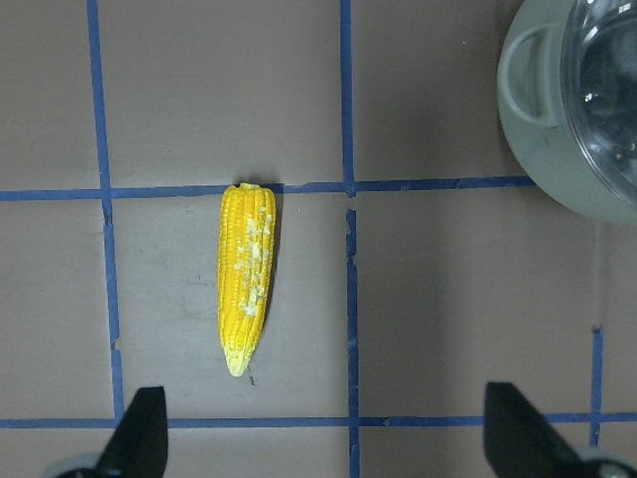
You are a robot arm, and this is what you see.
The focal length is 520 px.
(1) What's the range from the camera to the corn? Use a full sentence.
Solution: The depth of the corn is 46.1 centimetres.
(2) For alignment with the corn, what lateral step should the arm take? Use a full sentence.
Solution: Measured left/right from the fingertips, the corn sits 4.5 centimetres to the left.
